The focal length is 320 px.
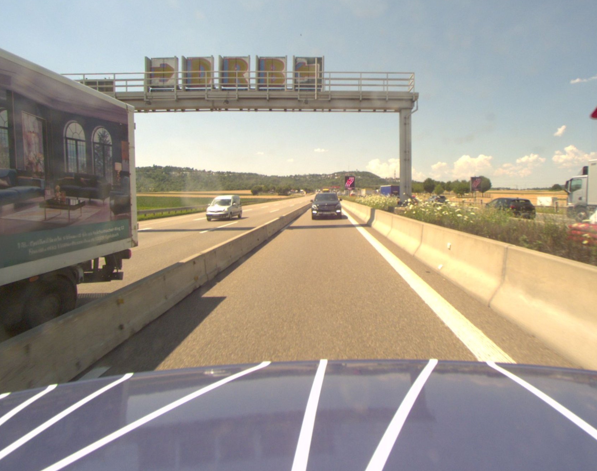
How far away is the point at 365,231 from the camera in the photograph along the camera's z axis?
14.4m

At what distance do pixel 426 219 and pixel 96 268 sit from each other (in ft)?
27.1

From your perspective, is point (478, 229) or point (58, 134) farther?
point (478, 229)

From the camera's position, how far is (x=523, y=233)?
7.06 metres

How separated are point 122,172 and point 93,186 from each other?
0.63 m

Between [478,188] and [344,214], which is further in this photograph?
[478,188]

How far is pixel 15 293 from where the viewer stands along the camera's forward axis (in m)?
3.50

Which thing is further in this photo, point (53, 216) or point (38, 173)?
point (53, 216)

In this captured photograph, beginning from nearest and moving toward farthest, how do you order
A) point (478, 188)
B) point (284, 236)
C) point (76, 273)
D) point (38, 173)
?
point (38, 173)
point (76, 273)
point (284, 236)
point (478, 188)

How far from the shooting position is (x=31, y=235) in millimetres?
3620

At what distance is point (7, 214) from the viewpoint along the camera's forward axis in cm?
335

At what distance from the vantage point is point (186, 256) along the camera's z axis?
9783 mm

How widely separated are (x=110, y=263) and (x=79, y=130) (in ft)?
6.02

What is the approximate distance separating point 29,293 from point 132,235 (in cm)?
181

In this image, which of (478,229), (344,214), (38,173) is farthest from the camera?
(344,214)

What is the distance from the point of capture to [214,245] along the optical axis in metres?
11.8

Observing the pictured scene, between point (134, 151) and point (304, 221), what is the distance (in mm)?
15157

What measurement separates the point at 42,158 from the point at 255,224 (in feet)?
52.1

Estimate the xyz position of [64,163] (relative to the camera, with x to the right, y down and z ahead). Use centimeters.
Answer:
(-272, -87, 399)

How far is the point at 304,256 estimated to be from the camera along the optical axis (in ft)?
29.6

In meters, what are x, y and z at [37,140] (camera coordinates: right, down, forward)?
(-2.76, -1.03, 3.62)

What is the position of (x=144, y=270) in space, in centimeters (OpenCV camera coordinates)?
(-358, 79, 819)

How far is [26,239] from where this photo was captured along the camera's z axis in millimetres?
3568
